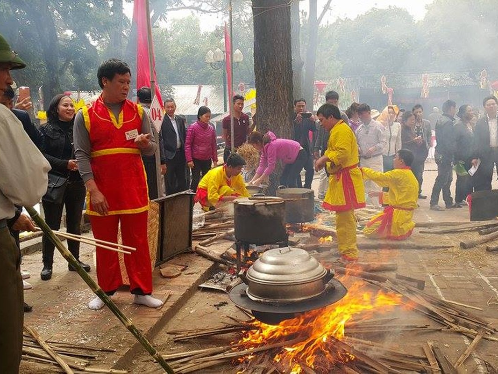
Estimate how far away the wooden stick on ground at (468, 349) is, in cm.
399.0
